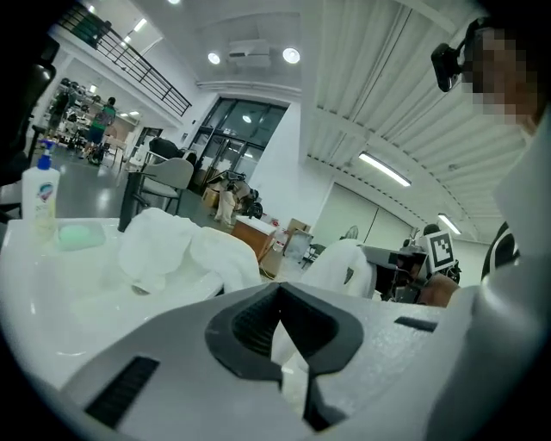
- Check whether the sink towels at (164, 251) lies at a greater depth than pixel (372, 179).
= no
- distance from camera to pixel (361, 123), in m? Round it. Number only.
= 1.66
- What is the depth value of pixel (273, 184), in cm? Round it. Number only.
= 398
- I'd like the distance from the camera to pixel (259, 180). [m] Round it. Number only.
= 4.03
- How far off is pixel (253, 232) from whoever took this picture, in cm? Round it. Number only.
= 138
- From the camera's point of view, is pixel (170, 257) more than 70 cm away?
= no
